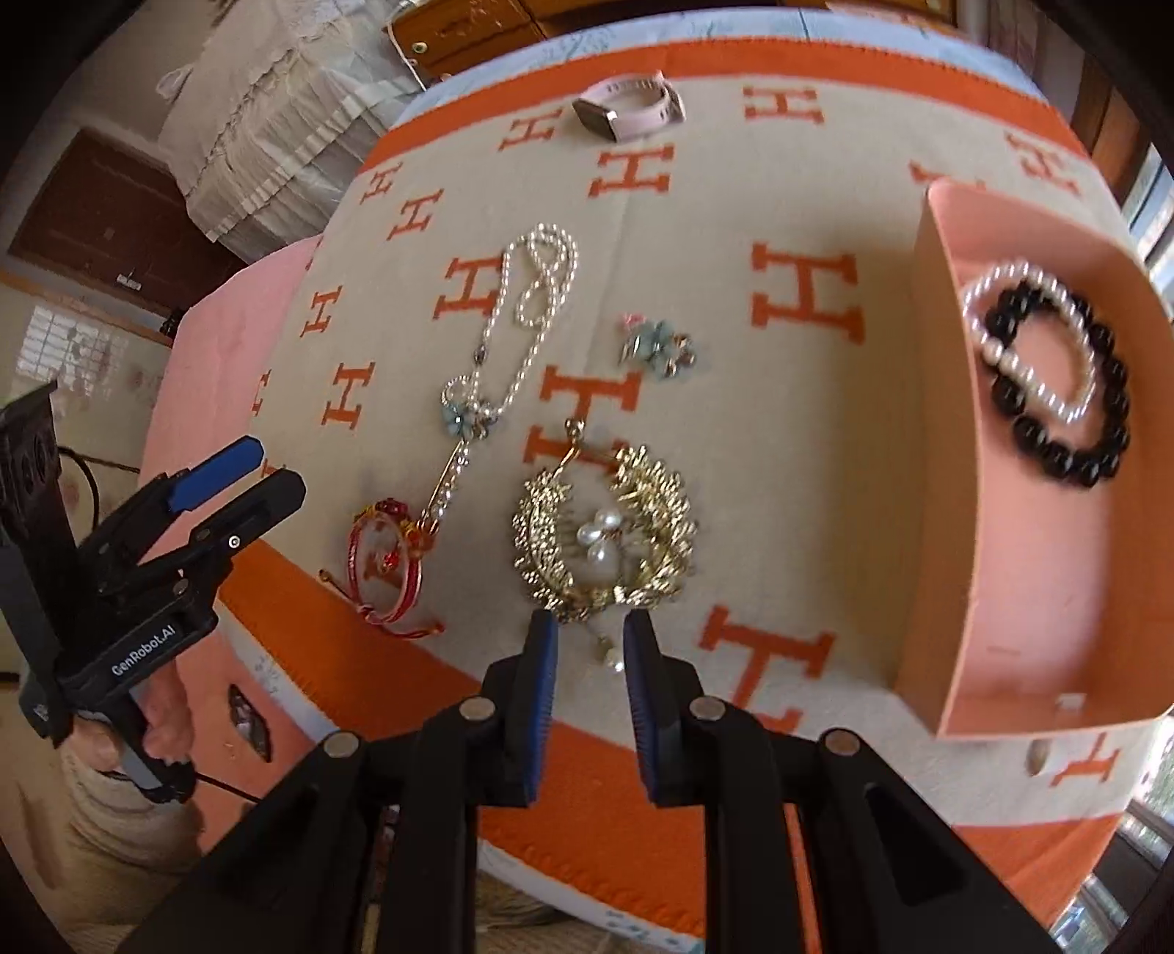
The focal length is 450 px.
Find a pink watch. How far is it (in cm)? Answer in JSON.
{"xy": [621, 127], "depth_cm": 18.7}
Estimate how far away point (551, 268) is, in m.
0.20
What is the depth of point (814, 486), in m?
0.14
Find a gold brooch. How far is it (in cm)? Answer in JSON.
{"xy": [650, 531], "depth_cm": 16.0}
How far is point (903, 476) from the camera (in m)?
0.13
